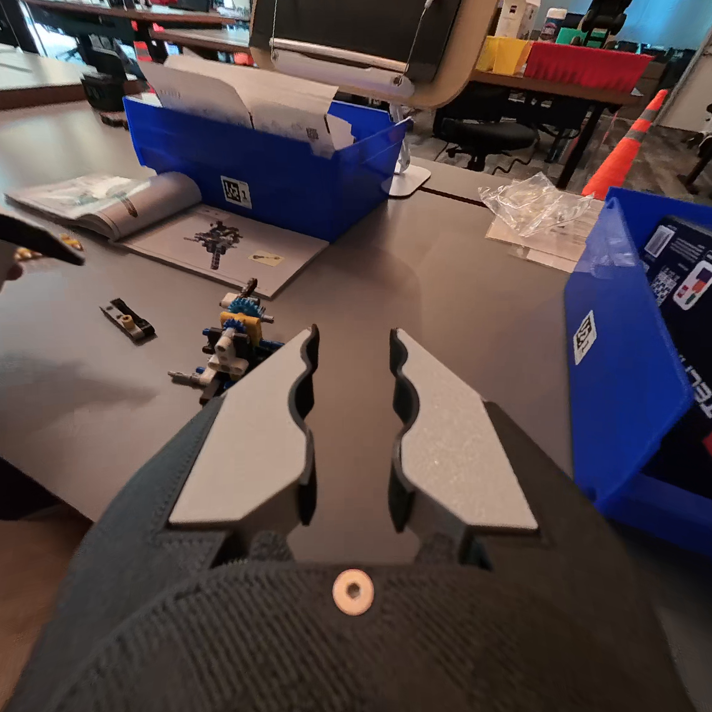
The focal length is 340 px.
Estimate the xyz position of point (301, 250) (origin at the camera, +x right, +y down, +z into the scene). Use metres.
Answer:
(-0.062, -0.119, 0.379)

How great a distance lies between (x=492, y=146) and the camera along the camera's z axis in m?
2.069

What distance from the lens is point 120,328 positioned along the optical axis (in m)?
0.273

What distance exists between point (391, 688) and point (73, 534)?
21.3 centimetres

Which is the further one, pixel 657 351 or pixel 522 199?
pixel 522 199

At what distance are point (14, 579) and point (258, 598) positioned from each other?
0.684 ft

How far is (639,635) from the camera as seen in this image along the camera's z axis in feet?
0.159

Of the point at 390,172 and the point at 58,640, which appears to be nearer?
the point at 58,640

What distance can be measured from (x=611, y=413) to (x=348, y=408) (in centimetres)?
15.7

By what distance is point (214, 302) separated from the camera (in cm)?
30.7

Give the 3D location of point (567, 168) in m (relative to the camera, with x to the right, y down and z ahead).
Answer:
(1.068, -0.949, 1.711)

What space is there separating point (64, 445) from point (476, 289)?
367 mm

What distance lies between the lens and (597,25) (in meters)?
1.550

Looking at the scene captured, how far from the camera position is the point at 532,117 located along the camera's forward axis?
1.517 metres

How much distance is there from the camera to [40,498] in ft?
0.626

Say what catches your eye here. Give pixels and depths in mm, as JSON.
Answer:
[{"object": "blue bin", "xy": [293, 176], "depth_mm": 360}, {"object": "dark set box", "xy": [709, 349], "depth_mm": 199}, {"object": "half-built lego model", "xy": [232, 345], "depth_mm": 203}, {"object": "yellow stud", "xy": [129, 321], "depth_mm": 259}, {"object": "open instruction booklet", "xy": [198, 232], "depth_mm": 383}]

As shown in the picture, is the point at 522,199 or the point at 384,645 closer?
the point at 384,645

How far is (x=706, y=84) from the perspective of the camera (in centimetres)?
452.8
